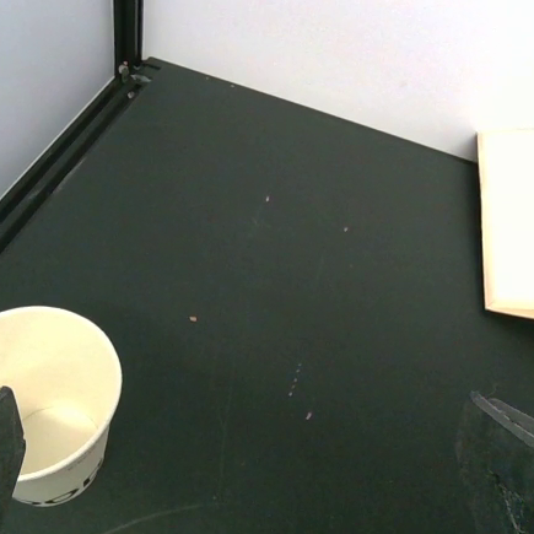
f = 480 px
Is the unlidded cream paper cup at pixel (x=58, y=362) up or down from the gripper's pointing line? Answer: down
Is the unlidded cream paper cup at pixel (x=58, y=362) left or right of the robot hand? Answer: left
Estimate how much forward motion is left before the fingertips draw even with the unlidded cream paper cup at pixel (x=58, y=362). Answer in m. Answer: about 0.149 m
